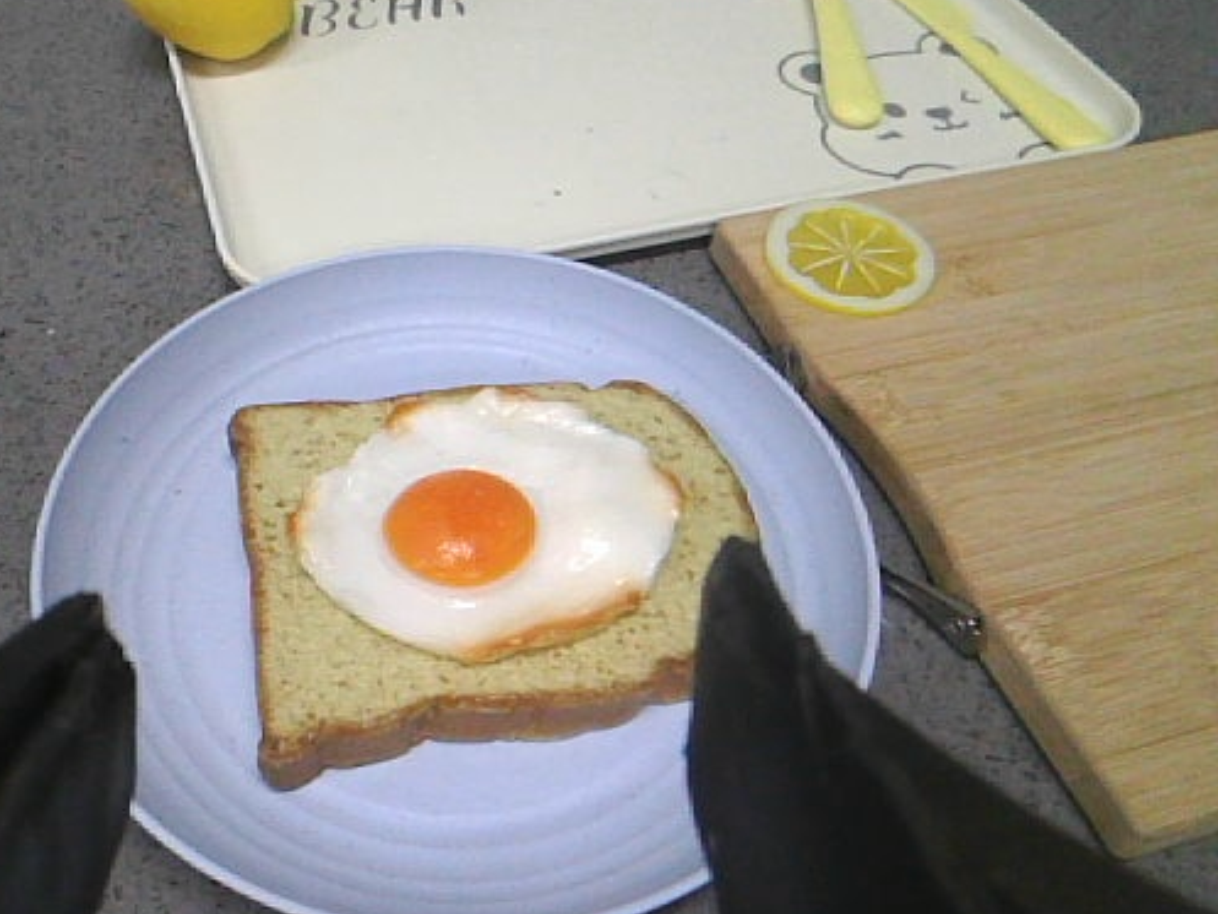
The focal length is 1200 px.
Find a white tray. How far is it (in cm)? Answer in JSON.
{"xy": [591, 94], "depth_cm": 51.4}
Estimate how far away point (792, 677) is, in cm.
9.6
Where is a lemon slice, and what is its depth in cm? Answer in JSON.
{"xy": [854, 258], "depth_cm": 41.6}
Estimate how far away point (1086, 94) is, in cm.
50.7
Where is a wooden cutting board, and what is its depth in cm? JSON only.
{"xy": [1032, 412], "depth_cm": 37.4}
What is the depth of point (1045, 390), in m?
0.380
